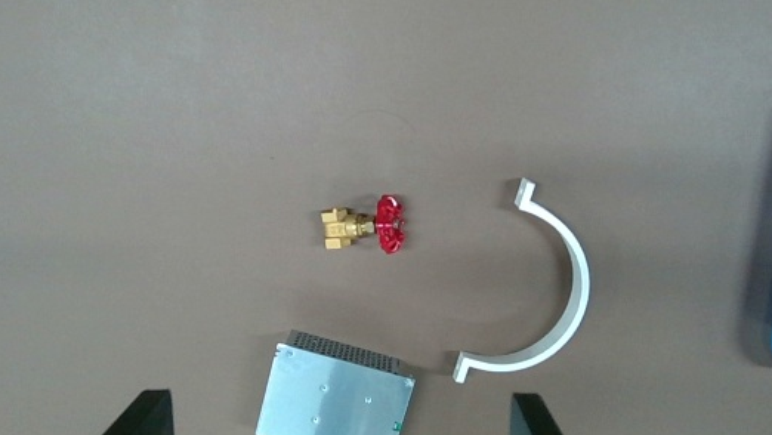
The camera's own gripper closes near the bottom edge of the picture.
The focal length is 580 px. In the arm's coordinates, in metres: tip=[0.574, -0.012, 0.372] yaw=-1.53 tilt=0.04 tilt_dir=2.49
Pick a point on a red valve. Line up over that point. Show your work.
Red valve: pixel (391, 222)
Spot straight below the gripper: (376, 233)
Gap right in the image ≈ 0.013 m
Gap up in the image ≈ 0.008 m
Image right, in the arm's axes = (cos(yaw), sin(yaw)) = (cos(-1.53), sin(-1.53)) = (0.041, -0.999)
Image up, in the arm's axes = (-sin(yaw), cos(yaw)) = (0.999, 0.041)
Move = gap right × image right + gap up × image up = 0.013 × (0.041, -0.999) + 0.008 × (0.999, 0.041) = (0.009, -0.013) m
Goal = tip + move = (0.574, -0.012) + (0.009, -0.013) = (0.583, -0.025) m
Distance to move = √(0.009² + (-0.013)²) = 0.016 m
Lined up to begin with (within 0.02 m)? 0.016 < 0.02, so yes
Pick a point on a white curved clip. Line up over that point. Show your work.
White curved clip: pixel (542, 349)
Spot straight below the gripper: (376, 233)
Gap right in the image ≈ 0.151 m
Gap up in the image ≈ -0.117 m
Image right, in the arm's axes = (cos(yaw), sin(yaw)) = (cos(-1.53), sin(-1.53)) = (0.041, -0.999)
Image up, in the arm's axes = (-sin(yaw), cos(yaw)) = (0.999, 0.041)
Move = gap right × image right + gap up × image up = 0.151 × (0.041, -0.999) + (-0.117) × (0.999, 0.041) = (-0.111, -0.156) m
Goal = tip + move = (0.574, -0.012) + (-0.111, -0.156) = (0.463, -0.168) m
Distance to move = √((-0.111)² + (-0.156)²) = 0.191 m
Lined up to begin with (within 0.02 m)? 0.191 ≥ 0.02, so no
